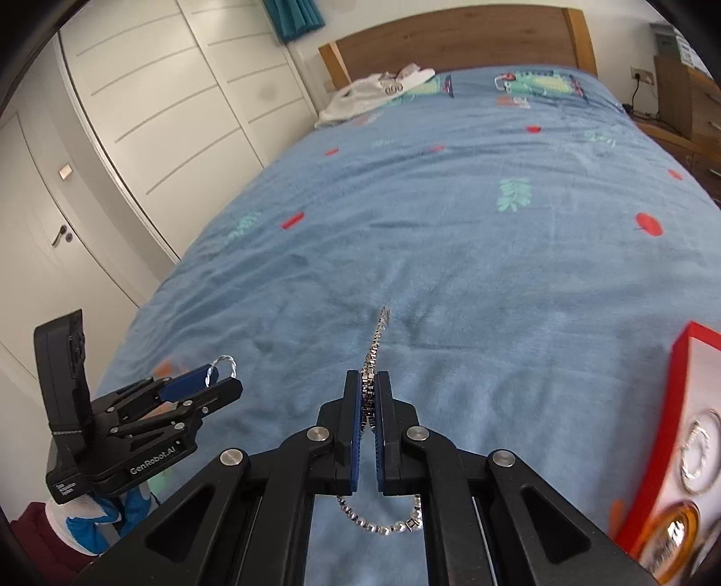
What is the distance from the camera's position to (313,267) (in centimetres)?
34.0

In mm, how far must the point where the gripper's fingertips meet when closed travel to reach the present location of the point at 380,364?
92

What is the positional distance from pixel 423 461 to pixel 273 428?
194 millimetres

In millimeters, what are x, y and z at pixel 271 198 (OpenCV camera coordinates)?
(-231, -265, 609)

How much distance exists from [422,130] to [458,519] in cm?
76.9

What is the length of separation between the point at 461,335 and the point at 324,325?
0.432 feet

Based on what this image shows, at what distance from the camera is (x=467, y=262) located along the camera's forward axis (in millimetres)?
259

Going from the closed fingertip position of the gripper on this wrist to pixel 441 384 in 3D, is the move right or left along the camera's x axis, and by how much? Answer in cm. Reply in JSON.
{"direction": "right", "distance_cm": 5.3}

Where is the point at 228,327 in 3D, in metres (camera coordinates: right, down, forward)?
(-0.179, 0.025, 0.328)

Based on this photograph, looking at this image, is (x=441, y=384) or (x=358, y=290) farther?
(x=358, y=290)

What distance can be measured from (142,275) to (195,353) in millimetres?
1467

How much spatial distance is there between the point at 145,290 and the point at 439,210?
1.719m

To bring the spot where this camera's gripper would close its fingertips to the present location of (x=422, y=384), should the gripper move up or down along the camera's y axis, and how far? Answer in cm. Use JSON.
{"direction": "down", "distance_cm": 2.0}

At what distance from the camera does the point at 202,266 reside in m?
0.518

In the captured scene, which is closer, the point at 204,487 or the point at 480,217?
the point at 204,487

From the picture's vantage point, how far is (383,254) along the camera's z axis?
0.307 m

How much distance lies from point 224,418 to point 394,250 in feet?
0.849

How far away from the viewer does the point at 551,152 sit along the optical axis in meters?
0.363

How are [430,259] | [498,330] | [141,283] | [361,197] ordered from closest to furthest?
[498,330]
[430,259]
[361,197]
[141,283]

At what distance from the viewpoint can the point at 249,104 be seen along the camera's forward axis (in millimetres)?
1133

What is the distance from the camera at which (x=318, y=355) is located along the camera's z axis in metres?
0.251

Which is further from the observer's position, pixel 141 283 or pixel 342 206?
pixel 141 283

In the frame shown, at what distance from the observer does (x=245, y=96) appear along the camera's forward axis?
1093 mm

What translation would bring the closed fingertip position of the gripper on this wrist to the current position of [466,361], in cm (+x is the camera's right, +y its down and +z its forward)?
(7.3, 0.4, 6.6)

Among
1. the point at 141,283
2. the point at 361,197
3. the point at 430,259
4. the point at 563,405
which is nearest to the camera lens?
the point at 563,405

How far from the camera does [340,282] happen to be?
300 mm

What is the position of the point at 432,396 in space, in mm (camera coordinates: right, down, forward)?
(47, 64, 188)
